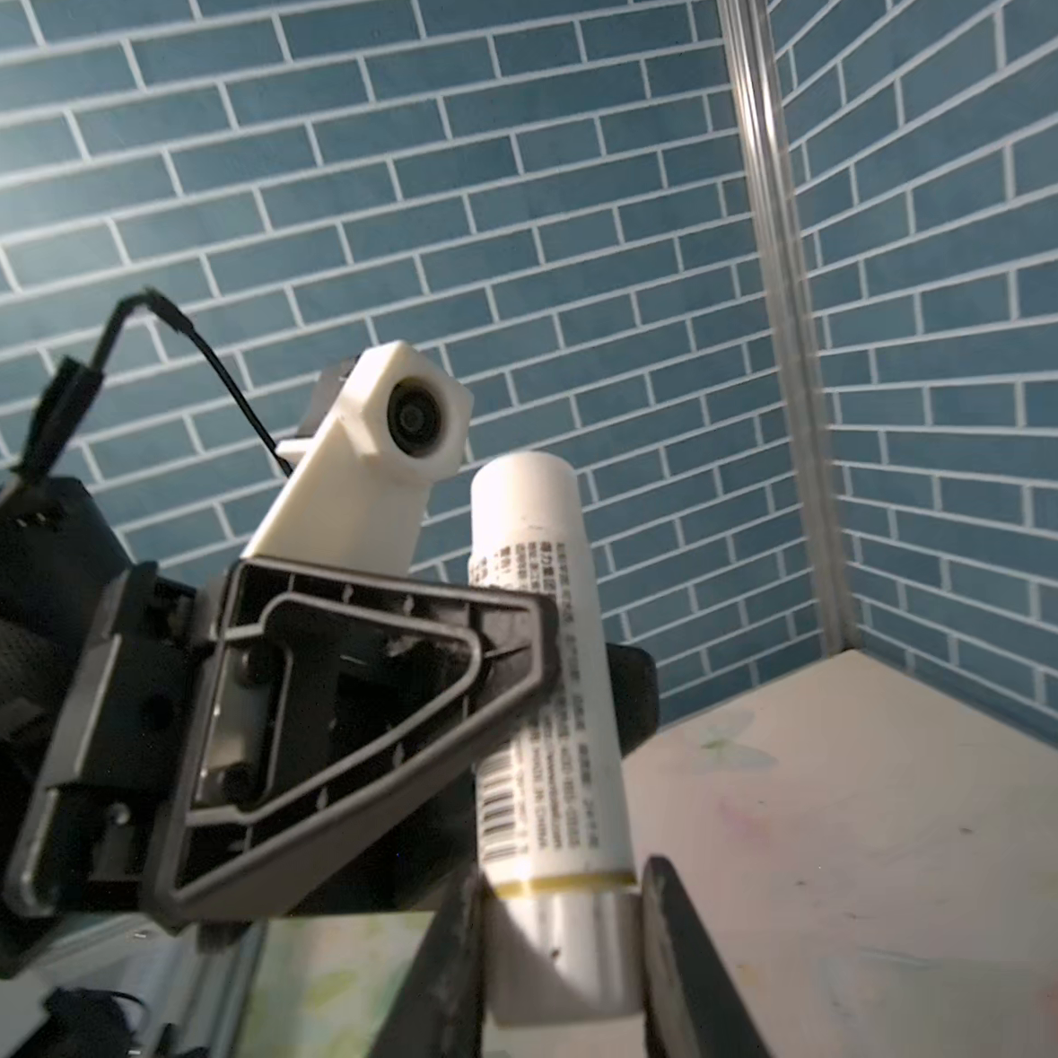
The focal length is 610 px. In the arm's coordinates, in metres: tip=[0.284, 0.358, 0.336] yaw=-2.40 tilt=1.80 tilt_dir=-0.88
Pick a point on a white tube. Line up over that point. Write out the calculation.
White tube: pixel (585, 757)
Where the gripper would land: (549, 893)
Error right in the picture ≈ 0.010 m
Error up in the picture ≈ 0.007 m
Picture right, in the arm's axes = (cos(yaw), sin(yaw)) = (cos(-2.40), sin(-2.40)) = (-0.737, -0.675)
Picture up, in the arm's axes = (-sin(yaw), cos(yaw)) = (0.675, -0.737)
Move = error right * picture right + error up * picture up = 0.010 * (-0.737, -0.675) + 0.007 * (0.675, -0.737) = (-0.003, -0.012) m
Goal = tip + move = (0.284, 0.358) + (-0.003, -0.012) = (0.281, 0.346) m
Distance to move = sqrt((-0.003)^2 + (-0.012)^2) = 0.012 m
Already lined up (within 0.02 m)? 0.012 < 0.02, so yes
